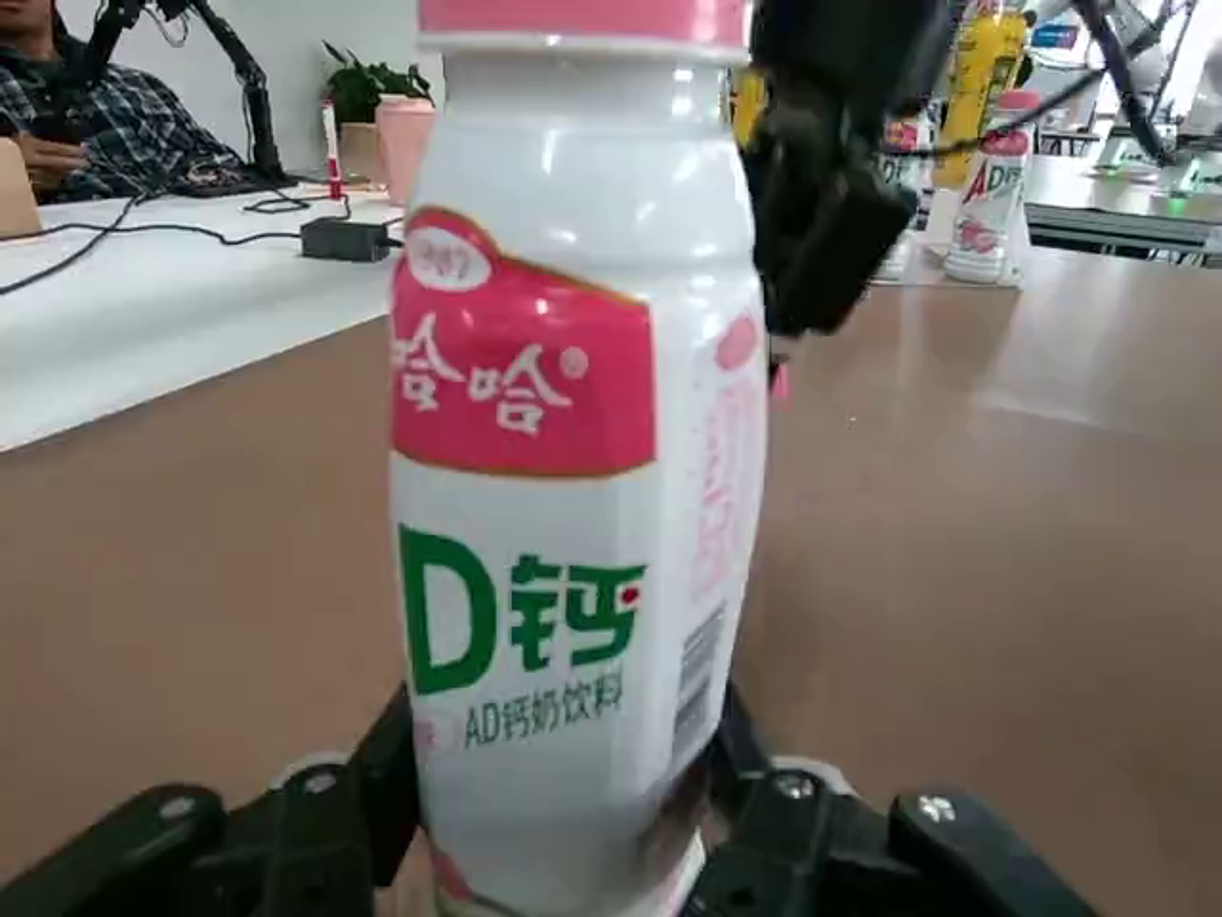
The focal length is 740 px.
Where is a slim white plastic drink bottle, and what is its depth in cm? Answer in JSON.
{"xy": [579, 342], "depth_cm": 7.7}
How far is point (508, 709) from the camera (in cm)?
10.0
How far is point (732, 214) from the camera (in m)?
0.09
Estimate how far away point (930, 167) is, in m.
0.90
